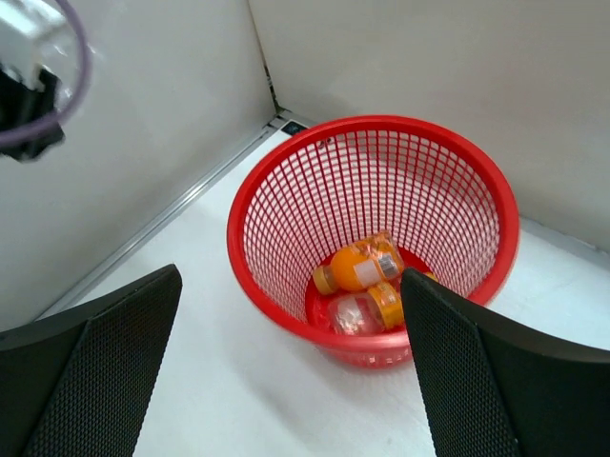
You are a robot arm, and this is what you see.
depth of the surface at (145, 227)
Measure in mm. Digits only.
696
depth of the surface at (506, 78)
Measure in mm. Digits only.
432
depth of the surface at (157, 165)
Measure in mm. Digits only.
685
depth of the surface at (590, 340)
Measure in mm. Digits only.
439
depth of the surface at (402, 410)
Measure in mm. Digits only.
433
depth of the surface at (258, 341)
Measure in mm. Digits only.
512
